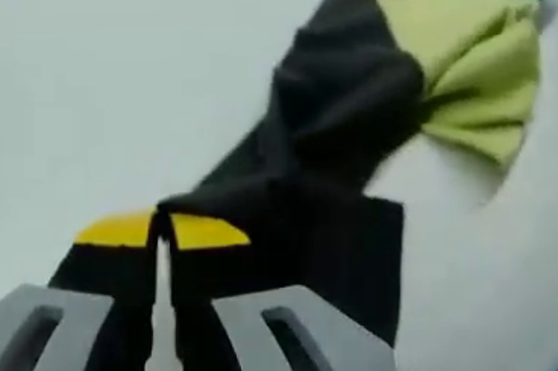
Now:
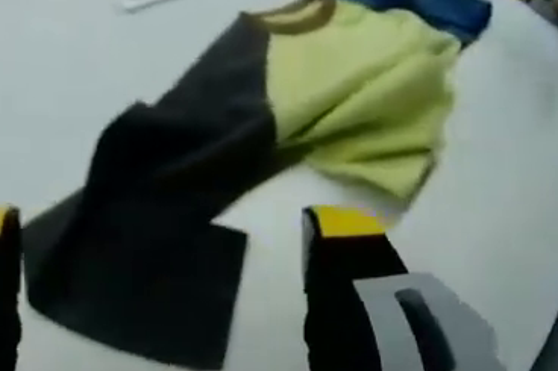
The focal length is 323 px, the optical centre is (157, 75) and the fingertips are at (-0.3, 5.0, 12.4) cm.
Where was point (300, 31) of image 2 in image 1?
out of view
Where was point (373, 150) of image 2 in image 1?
[480, 117]
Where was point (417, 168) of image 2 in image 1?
[517, 137]
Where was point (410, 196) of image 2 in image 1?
[508, 164]
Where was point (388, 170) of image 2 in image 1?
[492, 138]
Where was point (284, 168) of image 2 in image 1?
[409, 133]
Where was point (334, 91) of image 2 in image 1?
[448, 55]
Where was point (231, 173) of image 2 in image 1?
[371, 138]
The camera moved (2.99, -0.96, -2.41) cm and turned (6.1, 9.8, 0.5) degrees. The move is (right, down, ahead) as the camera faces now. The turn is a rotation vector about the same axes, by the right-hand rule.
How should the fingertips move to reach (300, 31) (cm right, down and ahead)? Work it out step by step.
Same point in image 1: out of view, so can't triangulate
Depth ~ 31.5 cm
Right of the camera ~ 15.1 cm
Down from the camera ~ -4.7 cm
Offset = (right, down, depth) - fingertips = (15.1, -4.7, 31.5) - (-0.3, 5.0, 12.4) = (15.4, -9.7, 19.1) cm
If I closed now, would that point be between the fingertips? no
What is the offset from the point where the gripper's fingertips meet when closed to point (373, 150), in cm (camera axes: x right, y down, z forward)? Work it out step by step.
Same point in image 1: (480, 117)
Lens distortion: too large to triangulate
Depth ~ 17.5 cm
Right of the camera ~ 14.3 cm
Down from the camera ~ 5.0 cm
Offset = (right, down, depth) - fingertips = (14.3, 5.0, 17.5) - (-0.3, 5.0, 12.4) = (14.6, 0.0, 5.1) cm
If I closed now, would that point be between the fingertips? no
